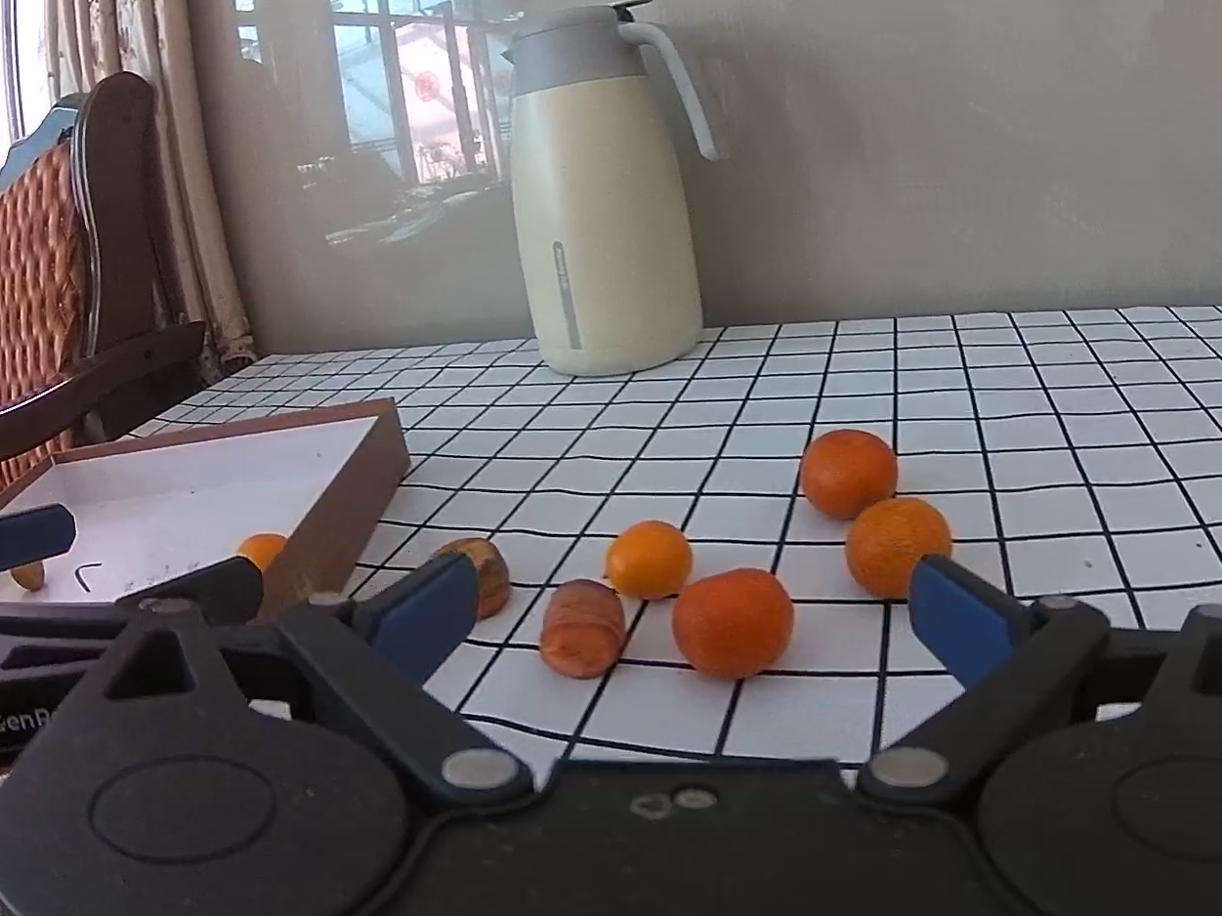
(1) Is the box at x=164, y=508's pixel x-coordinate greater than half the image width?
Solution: no
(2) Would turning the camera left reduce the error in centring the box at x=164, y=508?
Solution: yes
